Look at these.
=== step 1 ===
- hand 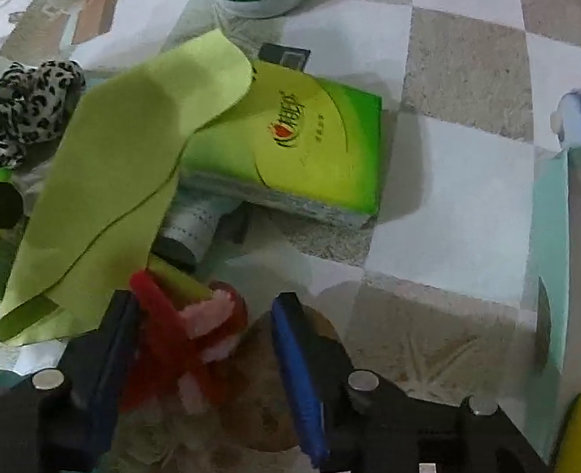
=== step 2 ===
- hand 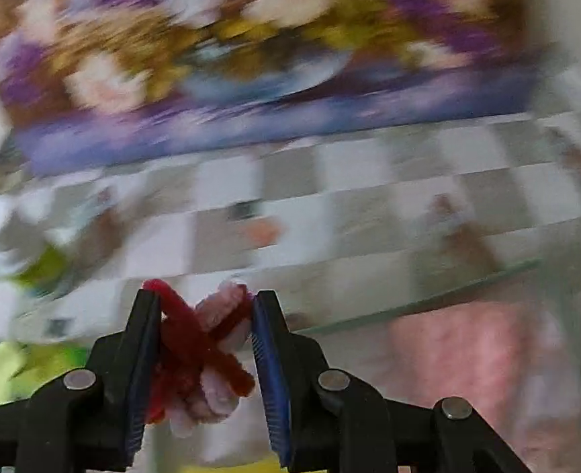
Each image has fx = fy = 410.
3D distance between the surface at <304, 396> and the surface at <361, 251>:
26.4 cm.
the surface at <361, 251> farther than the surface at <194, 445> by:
7.5 cm.
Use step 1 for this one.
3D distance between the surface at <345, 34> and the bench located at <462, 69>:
5.9 cm.
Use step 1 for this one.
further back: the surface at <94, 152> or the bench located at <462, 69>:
The bench located at <462, 69>.
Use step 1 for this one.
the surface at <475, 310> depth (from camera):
13.8 cm.
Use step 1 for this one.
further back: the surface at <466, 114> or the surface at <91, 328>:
The surface at <466, 114>.
